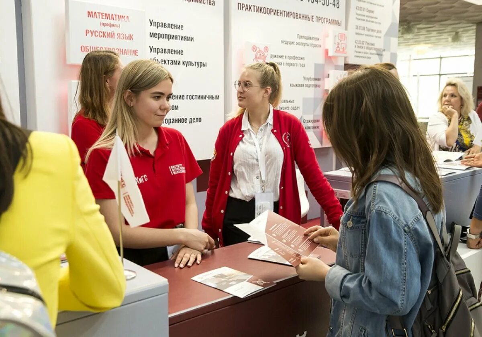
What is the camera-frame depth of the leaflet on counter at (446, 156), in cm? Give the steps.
Edges: (432, 152), (463, 154)
Actual size parallel to the image plane ≈ 21.9 cm
Size in pixels = sqrt((463 - 432)^2 + (154 - 152)^2) = 31 px
Focal length ≈ 460 px
Depth = focal length * actual size / size in pixels = 460 * 21.9 / 31 = 325.0 cm
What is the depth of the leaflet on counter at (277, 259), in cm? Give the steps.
Edges: (256, 249), (319, 258)
Actual size parallel to the image plane ≈ 24.8 cm
Size in pixels = sqrt((319 - 256)^2 + (258 - 249)^2) = 64 px
Depth = focal length * actual size / size in pixels = 460 * 24.8 / 64 = 178.2 cm
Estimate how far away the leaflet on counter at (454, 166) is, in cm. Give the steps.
Edges: (437, 164), (471, 167)
Actual size parallel to the image plane ≈ 22.4 cm
Size in pixels = sqrt((471 - 437)^2 + (167 - 164)^2) = 34 px
Depth = focal length * actual size / size in pixels = 460 * 22.4 / 34 = 303.1 cm
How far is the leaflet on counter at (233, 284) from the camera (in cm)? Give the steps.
Edges: (191, 278), (275, 283)
Actual size parallel to the image plane ≈ 27.8 cm
Size in pixels = sqrt((275 - 191)^2 + (283 - 278)^2) = 84 px
Depth = focal length * actual size / size in pixels = 460 * 27.8 / 84 = 152.2 cm
